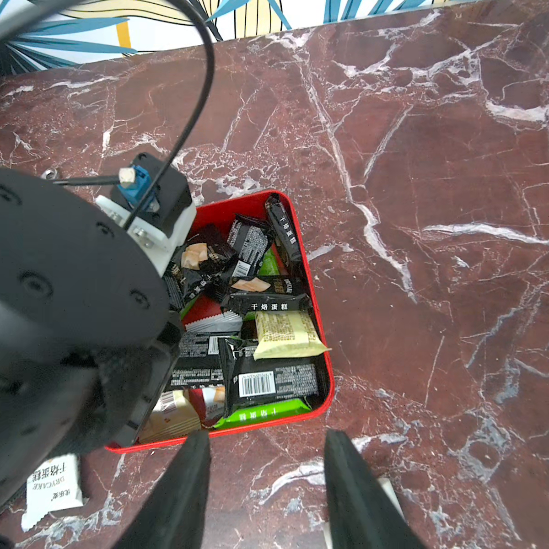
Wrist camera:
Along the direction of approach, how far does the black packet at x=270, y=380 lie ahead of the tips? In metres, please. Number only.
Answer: 0.111
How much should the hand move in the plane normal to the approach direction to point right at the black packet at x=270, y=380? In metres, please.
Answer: 0.003 to the right and 0.085 down
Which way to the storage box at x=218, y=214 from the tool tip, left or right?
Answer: left
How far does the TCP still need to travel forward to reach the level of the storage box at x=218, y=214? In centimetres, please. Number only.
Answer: 23.2
